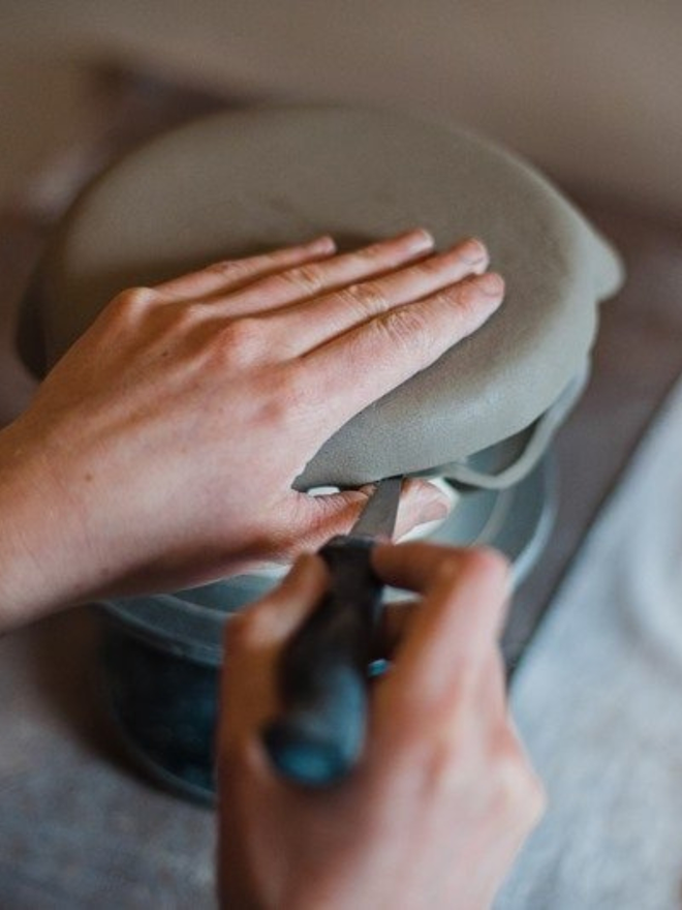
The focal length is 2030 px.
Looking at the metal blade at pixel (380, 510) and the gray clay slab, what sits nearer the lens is the metal blade.
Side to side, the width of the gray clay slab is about 24.6 centimetres.
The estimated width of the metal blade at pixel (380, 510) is 1.3 centimetres.
